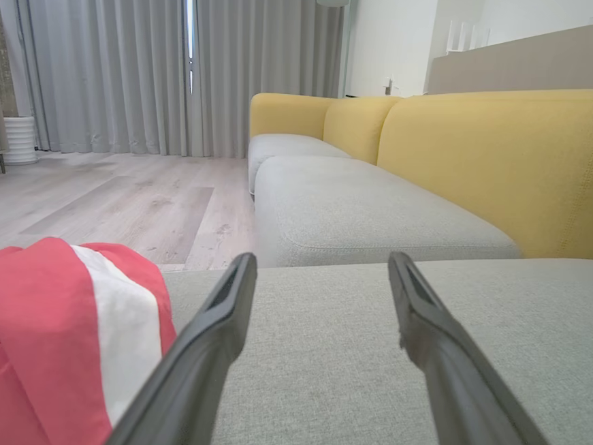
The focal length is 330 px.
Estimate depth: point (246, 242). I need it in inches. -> approximately 57.2 in
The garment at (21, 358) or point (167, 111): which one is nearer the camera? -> the garment at (21, 358)
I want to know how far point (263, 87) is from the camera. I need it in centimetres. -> approximately 341.3 cm
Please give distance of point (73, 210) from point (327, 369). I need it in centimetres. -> approximately 188.8 cm
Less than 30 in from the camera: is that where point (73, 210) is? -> no
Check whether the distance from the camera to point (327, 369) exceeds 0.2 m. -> yes
